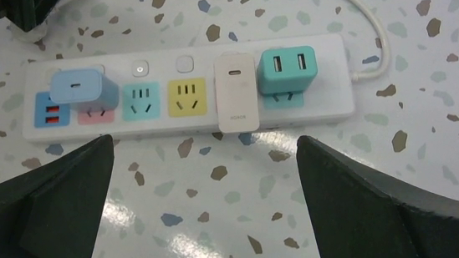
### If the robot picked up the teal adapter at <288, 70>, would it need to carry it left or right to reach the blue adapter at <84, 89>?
left

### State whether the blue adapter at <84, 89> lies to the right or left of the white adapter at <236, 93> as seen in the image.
left

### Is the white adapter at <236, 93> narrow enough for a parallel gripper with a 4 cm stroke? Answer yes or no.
Yes

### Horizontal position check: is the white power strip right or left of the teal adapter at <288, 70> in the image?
left

